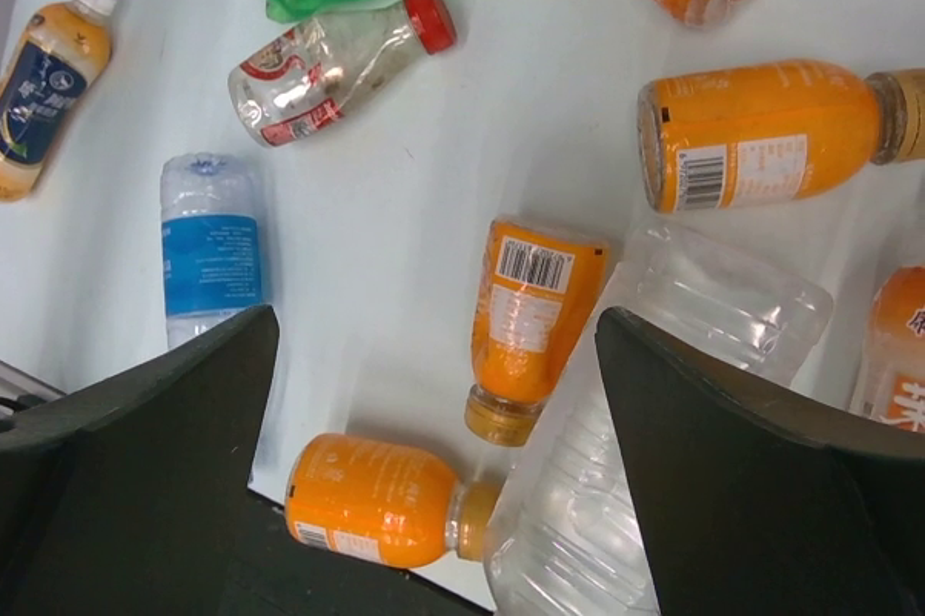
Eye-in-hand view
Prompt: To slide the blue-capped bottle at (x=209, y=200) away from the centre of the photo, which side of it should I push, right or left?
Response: Right

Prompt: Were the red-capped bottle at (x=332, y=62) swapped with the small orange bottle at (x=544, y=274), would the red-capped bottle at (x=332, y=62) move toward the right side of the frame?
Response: Yes

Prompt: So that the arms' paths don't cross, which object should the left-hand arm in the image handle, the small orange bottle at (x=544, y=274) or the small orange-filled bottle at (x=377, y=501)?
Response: The small orange-filled bottle

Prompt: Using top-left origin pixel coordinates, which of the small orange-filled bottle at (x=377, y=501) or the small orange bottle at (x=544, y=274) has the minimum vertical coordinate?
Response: The small orange bottle

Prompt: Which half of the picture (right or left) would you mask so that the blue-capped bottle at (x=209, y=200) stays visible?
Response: Right

